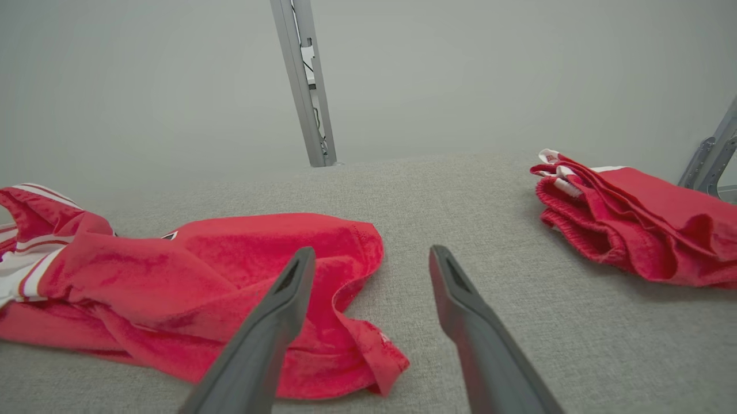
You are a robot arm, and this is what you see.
Measured from the camera, the closer of the metal post at (305, 85) and point (123, 249) is point (123, 249).
In camera coordinates, point (452, 244) has a depth of 23 cm.
From the viewpoint of this photo, point (234, 254) is 20 cm away.
Point (364, 50) sits deeper in the scene than point (635, 286), by 38 cm.
Of point (159, 22) and point (282, 210), the shallower in depth is point (282, 210).
